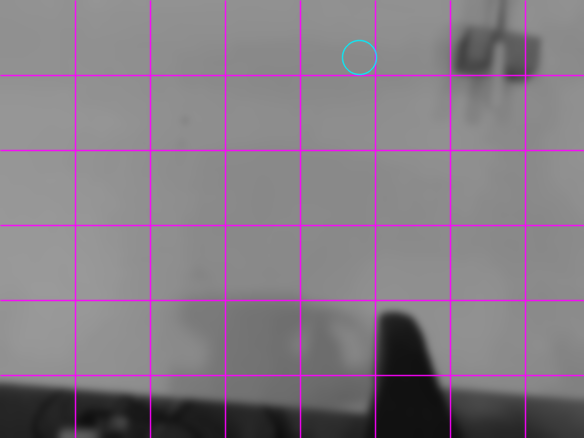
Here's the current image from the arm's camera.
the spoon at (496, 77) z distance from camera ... 18 in
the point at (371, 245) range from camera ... 19 in
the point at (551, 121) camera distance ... 19 in
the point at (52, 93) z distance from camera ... 20 in
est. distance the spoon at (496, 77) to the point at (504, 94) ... 2 in
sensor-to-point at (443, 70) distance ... 20 in
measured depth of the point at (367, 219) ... 19 in
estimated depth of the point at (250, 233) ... 19 in
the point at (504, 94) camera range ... 20 in
